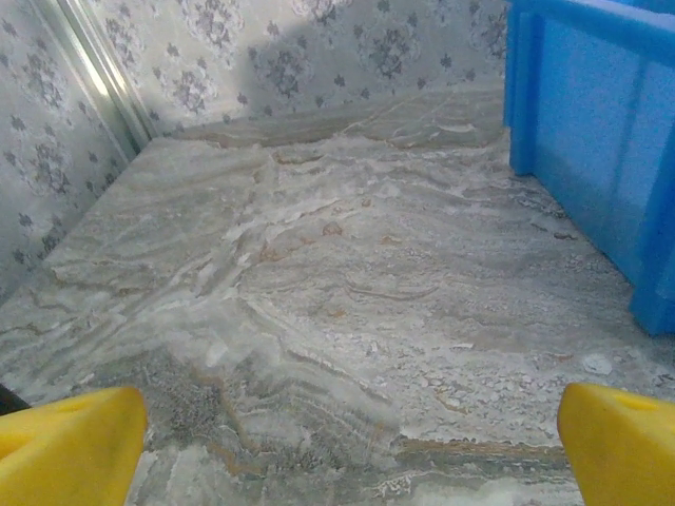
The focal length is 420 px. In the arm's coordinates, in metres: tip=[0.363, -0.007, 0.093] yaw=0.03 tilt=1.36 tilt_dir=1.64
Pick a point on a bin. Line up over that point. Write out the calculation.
Bin: pixel (591, 137)
Going straight down, the gripper lands: below the image
Error right in the image ~ 0.115 m
Error up in the image ~ 0.136 m
Image right, in the arm's axes = (cos(yaw), sin(yaw)) = (cos(0.03), sin(0.03)) = (1.000, 0.030)
Image up, in the arm's axes = (-sin(yaw), cos(yaw)) = (-0.030, 1.000)
Move = error right * image right + error up * image up = 0.115 * (1.000, 0.030) + 0.136 * (-0.030, 1.000) = (0.111, 0.139) m
Target = tip + move = (0.363, -0.007) + (0.111, 0.139) = (0.474, 0.132) m
Length of the move = sqrt(0.111**2 + 0.139**2) = 0.178 m
Lined up before the move (within 0.02 m)? 0.178 >= 0.02, so no
